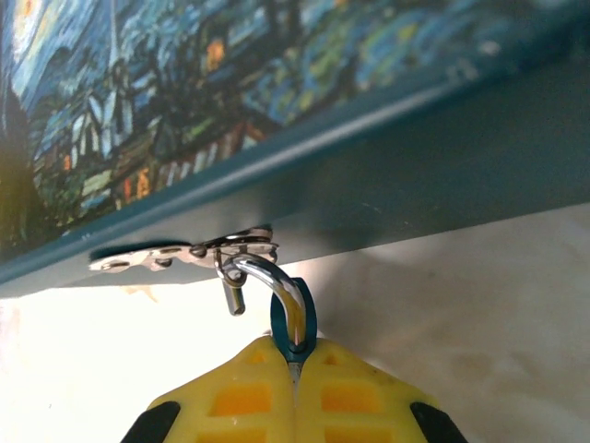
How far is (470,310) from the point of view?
0.287 feet

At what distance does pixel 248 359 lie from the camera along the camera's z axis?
0.080 meters

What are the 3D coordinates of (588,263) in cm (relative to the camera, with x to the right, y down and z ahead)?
(6.1, 0.8, 7.5)

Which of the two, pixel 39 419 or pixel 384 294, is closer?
pixel 384 294

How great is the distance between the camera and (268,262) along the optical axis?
8.2 centimetres

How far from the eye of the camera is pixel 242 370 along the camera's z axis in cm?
7.5

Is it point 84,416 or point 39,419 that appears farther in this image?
point 39,419

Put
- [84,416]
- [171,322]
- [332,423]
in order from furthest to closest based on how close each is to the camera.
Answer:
[84,416] → [171,322] → [332,423]

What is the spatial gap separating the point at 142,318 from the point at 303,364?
0.401ft

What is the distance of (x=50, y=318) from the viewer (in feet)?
0.786

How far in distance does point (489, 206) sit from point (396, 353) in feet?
0.154

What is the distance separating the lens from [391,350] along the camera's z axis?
98mm

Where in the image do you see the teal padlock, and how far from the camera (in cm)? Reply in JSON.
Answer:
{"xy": [295, 325], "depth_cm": 8.4}

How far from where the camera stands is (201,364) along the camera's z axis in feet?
0.473

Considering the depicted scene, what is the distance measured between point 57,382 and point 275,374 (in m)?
0.217

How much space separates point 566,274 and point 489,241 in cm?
1.6

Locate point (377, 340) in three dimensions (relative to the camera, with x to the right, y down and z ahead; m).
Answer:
(0.023, 0.032, 0.101)

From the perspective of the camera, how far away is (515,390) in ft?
0.263
